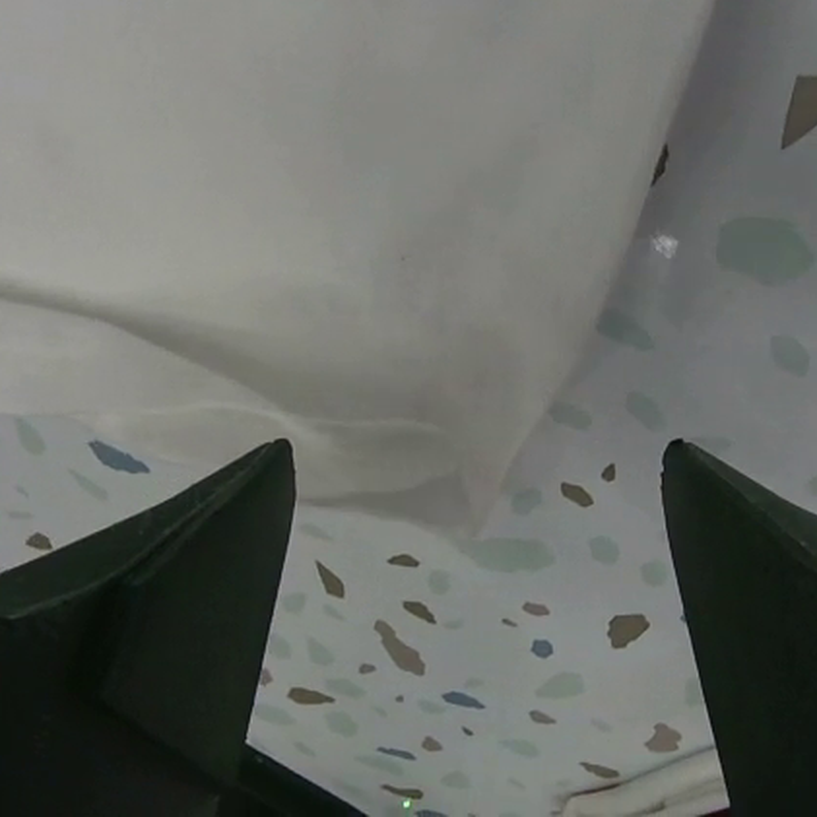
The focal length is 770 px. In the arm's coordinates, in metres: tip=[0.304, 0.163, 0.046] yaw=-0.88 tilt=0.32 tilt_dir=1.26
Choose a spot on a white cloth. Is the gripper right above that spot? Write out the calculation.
White cloth: pixel (224, 167)
Spot straight below the gripper: (507, 343)
Error right in the image ≈ -0.064 m
Error up in the image ≈ 0.039 m
Image right, in the arm's axes = (cos(yaw), sin(yaw)) = (cos(-0.88), sin(-0.88)) = (0.637, -0.771)
Image up, in the arm's axes = (-sin(yaw), cos(yaw)) = (0.771, 0.637)
Move = error right * image right + error up * image up = -0.064 * (0.637, -0.771) + 0.039 * (0.771, 0.637) = (-0.011, 0.074) m
New position = tip + move = (0.304, 0.163) + (-0.011, 0.074) = (0.293, 0.237) m
Length of the move = sqrt((-0.011)^2 + 0.074^2) = 0.075 m
Lined up (within 0.02 m)? 0.075 >= 0.02, so no
